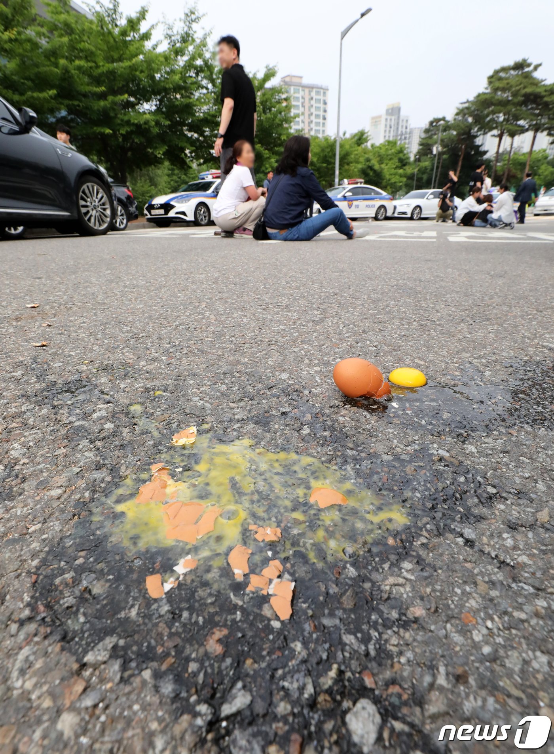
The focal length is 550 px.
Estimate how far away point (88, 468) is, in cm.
152.1
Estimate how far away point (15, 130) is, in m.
3.972
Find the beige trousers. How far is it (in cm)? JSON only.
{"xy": [242, 216], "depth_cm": 473.2}
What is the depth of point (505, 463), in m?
1.540
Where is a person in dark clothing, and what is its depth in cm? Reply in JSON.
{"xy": [234, 102], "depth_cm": 452.5}
